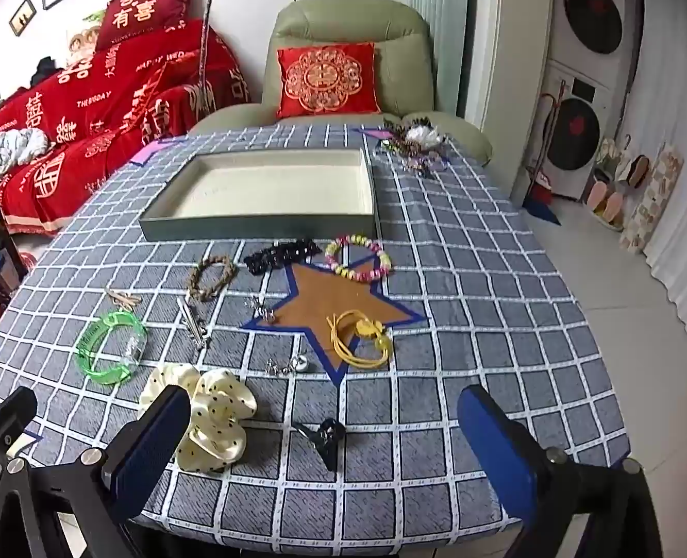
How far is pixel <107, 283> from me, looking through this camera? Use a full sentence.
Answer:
The camera is separated from pixel <107, 283> by 30.1 centimeters.
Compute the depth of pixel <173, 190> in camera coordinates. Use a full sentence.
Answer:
From the lens, pixel <173, 190> is about 41.5 centimeters away.
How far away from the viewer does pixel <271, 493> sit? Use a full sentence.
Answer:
Seen from the camera, pixel <271, 493> lies at a depth of 17.1 centimeters.
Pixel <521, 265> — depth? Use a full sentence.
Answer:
In this image, the depth of pixel <521, 265> is roughly 35.0 centimeters.
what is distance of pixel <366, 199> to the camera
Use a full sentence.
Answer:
Measured from the camera, pixel <366, 199> is 41.0 centimeters away.
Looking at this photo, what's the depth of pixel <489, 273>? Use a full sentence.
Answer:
Pixel <489, 273> has a depth from the camera of 33.5 centimeters.
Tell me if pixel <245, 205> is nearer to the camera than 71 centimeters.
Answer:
yes
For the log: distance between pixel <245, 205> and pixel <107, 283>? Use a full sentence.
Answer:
distance from pixel <245, 205> to pixel <107, 283> is roughly 20.9 centimeters
